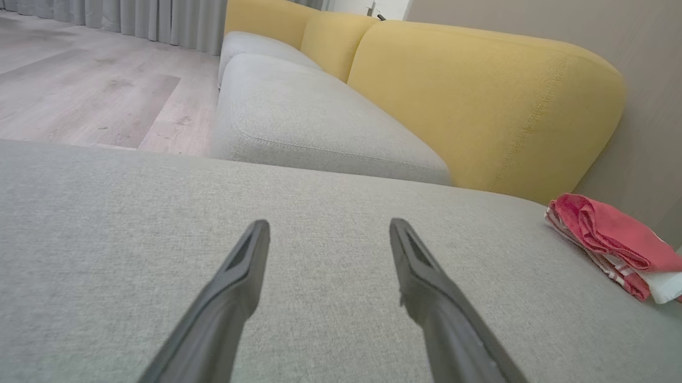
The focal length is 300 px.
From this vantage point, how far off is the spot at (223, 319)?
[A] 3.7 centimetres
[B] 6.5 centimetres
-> B
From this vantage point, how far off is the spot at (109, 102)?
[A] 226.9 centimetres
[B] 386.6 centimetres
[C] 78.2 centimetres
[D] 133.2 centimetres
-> D
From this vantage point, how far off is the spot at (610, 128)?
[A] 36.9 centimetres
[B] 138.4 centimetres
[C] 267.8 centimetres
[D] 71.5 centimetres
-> D
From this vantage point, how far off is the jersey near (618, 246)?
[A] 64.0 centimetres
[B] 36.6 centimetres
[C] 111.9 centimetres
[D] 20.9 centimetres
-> B
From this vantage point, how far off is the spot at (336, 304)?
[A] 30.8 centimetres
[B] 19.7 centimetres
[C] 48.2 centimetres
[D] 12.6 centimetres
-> B
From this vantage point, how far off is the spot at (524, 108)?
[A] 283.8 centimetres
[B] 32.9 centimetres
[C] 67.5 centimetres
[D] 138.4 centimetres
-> C
